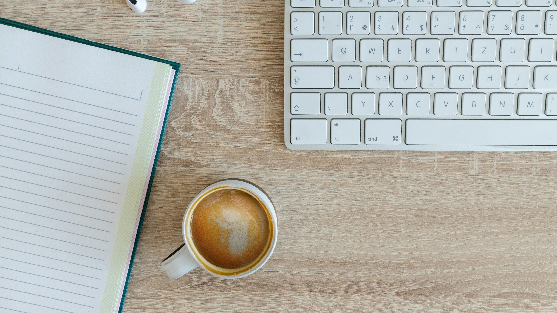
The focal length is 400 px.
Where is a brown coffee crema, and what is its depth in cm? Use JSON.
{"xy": [230, 228], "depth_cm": 26.9}
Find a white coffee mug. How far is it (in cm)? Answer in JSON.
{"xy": [189, 249], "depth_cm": 25.5}
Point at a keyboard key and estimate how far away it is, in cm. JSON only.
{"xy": [312, 77], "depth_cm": 26.2}
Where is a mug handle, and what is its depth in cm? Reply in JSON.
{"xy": [179, 263], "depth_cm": 26.1}
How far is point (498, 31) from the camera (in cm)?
25.6
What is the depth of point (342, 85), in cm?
26.2
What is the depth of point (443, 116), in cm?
26.5
